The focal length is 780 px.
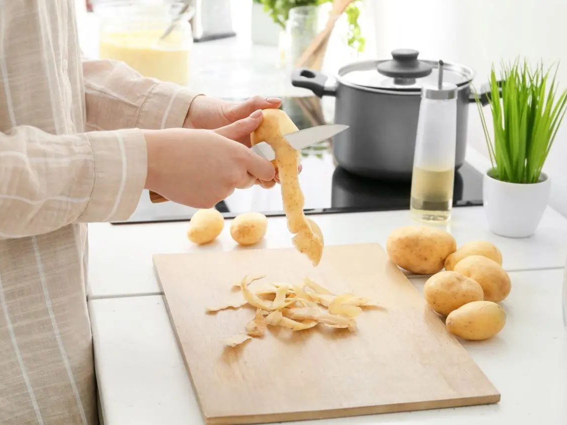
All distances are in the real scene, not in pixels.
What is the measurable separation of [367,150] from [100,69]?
18.5 inches

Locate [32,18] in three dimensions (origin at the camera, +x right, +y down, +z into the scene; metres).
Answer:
(-0.24, -0.18, 0.73)

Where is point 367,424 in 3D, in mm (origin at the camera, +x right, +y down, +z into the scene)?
(76, 193, 704)

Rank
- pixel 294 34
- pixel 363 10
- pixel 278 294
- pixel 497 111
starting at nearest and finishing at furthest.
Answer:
pixel 278 294 → pixel 497 111 → pixel 294 34 → pixel 363 10

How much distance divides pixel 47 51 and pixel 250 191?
60 cm

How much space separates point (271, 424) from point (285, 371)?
71 millimetres

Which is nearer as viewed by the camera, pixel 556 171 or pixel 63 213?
pixel 63 213

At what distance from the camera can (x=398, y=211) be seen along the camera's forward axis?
1232 millimetres

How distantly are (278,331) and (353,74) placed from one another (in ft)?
2.04

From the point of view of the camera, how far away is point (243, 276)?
38.2 inches

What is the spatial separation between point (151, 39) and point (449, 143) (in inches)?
33.7

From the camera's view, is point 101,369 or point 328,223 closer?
point 101,369

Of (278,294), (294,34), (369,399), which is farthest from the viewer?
(294,34)

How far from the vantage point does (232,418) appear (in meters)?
0.70

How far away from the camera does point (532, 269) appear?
1.03m

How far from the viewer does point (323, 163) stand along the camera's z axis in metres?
1.44

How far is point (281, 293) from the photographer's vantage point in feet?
2.93

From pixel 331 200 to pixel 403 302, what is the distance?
38 cm

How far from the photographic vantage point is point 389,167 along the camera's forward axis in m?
1.28

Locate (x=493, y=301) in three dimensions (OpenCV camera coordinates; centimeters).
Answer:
(25, 10, 91)

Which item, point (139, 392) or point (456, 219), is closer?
point (139, 392)

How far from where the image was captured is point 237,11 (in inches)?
98.8

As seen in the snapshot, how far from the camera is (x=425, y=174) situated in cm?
115
